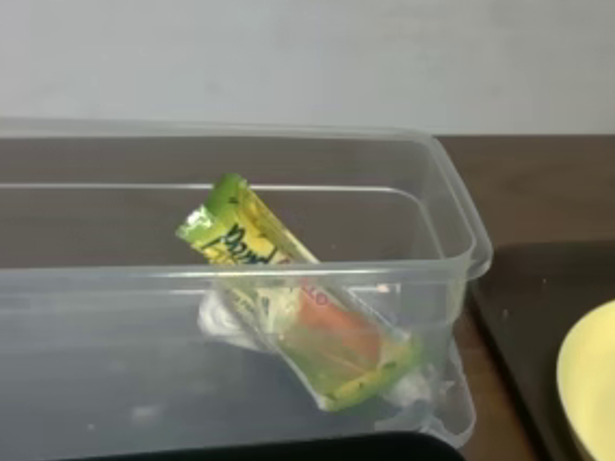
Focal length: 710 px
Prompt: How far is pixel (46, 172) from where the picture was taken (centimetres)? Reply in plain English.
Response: The range from the camera to pixel (46, 172) is 37.0 cm.

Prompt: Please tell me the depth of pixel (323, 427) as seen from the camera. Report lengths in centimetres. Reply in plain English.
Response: From the lens, pixel (323, 427) is about 31.1 cm away.

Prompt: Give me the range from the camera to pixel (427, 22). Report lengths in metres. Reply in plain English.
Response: Relative to the camera, pixel (427, 22) sits at a depth of 0.577 m.

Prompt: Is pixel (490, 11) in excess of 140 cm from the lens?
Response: no

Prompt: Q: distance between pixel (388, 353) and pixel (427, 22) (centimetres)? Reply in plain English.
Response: In the real scene, pixel (388, 353) and pixel (427, 22) are separated by 36.9 cm, point to point.

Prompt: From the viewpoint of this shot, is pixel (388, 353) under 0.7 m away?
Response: yes

